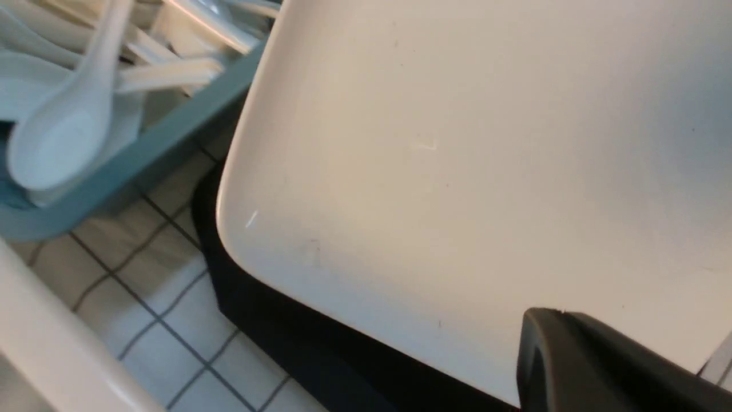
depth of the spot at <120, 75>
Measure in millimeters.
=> 290 millimeters.
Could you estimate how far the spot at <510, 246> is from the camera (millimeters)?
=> 224 millimeters.
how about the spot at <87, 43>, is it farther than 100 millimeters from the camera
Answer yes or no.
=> Yes.
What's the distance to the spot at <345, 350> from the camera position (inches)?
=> 11.4 inches.
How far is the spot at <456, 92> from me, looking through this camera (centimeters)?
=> 20.7 centimeters.
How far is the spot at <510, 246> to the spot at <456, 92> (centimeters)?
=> 7.0 centimeters.
